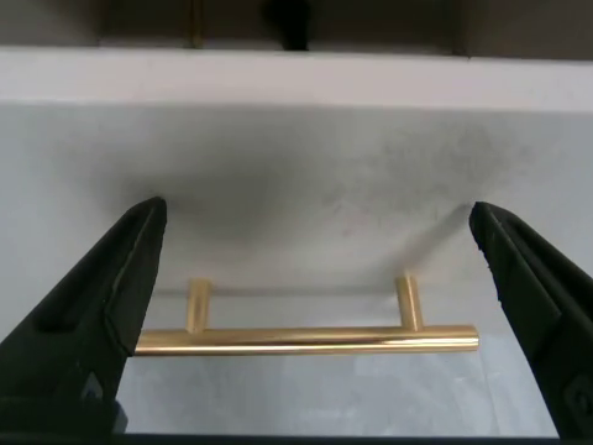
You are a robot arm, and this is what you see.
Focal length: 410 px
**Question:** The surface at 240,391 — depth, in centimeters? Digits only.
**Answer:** 51.6

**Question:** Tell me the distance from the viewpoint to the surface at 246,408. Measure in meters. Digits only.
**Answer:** 0.508

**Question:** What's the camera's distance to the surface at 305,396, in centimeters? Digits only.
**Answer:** 51.8

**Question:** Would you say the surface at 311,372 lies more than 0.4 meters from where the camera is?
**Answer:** yes

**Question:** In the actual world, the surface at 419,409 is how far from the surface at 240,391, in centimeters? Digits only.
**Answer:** 23.0

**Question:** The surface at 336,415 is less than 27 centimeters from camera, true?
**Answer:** no

